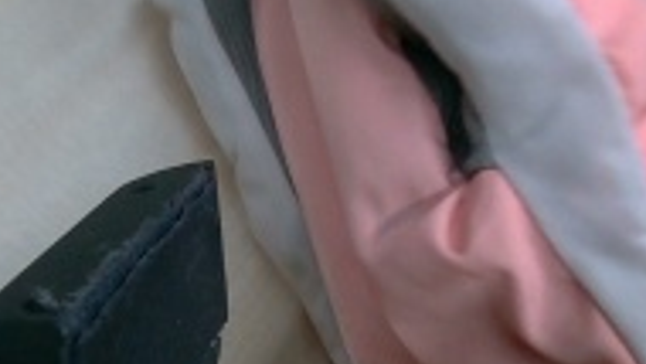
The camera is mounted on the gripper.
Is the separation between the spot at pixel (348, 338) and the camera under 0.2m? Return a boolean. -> true
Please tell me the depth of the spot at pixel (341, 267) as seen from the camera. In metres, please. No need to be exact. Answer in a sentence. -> The spot at pixel (341, 267) sits 0.10m from the camera.
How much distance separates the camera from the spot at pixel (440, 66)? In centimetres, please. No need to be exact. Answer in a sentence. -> From the lens, the spot at pixel (440, 66) is about 8cm away.
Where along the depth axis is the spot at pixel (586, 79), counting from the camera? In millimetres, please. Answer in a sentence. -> The estimated depth of the spot at pixel (586, 79) from the camera is 67mm.
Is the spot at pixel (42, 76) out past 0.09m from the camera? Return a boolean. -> true
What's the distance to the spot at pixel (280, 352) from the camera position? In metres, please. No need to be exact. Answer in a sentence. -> The camera sees the spot at pixel (280, 352) at a depth of 0.15m.
